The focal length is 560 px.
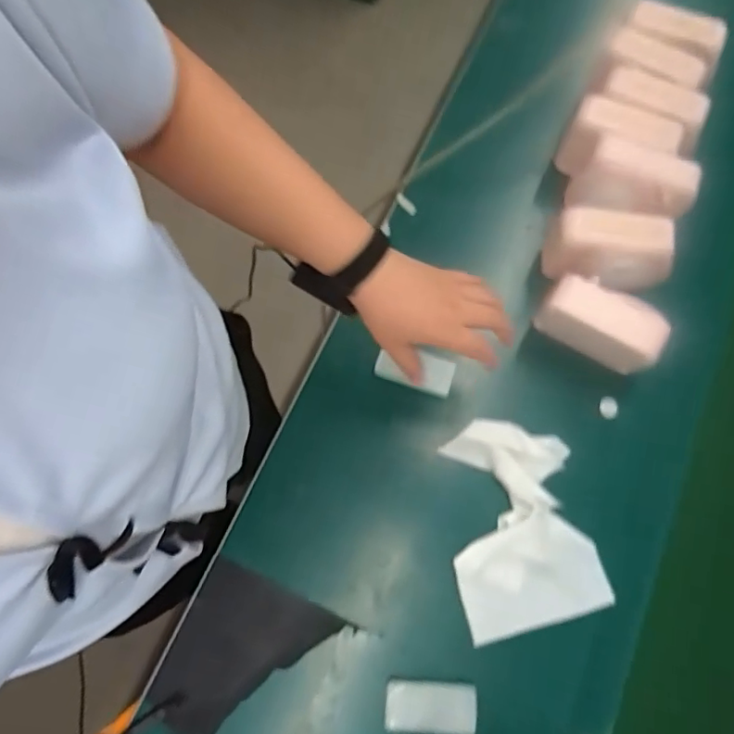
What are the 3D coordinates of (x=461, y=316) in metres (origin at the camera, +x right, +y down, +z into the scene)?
(0.082, -0.044, 0.488)

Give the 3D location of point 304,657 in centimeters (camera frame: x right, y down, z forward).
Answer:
(-6.5, 30.2, 58.7)

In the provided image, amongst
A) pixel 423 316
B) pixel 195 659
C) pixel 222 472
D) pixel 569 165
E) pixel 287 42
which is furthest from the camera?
pixel 287 42

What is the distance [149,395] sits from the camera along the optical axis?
0.894 feet

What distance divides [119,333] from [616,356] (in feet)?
1.766

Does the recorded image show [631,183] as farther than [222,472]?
Yes

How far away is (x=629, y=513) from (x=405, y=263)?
41.2cm

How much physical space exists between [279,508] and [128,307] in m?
0.449

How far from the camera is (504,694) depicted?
57.3 cm

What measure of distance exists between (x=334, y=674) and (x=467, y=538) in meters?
0.198

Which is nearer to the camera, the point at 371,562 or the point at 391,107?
the point at 371,562

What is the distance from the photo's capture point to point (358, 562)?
62.8cm

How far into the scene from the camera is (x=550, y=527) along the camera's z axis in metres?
0.608

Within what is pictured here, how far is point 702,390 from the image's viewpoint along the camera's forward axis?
64.1cm

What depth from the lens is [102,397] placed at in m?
0.250

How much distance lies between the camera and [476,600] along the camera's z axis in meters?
0.593

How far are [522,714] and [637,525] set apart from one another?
0.801 feet

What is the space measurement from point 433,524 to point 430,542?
0.021 m

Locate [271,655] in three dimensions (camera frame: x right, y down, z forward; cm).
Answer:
(-10.0, 30.0, 58.7)

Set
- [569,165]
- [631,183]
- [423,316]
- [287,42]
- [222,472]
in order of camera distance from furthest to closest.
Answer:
[287,42] → [569,165] → [631,183] → [423,316] → [222,472]

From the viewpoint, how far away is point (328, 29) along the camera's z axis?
6.084ft

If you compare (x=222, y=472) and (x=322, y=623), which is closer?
(x=222, y=472)

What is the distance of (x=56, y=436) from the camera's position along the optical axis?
0.238m
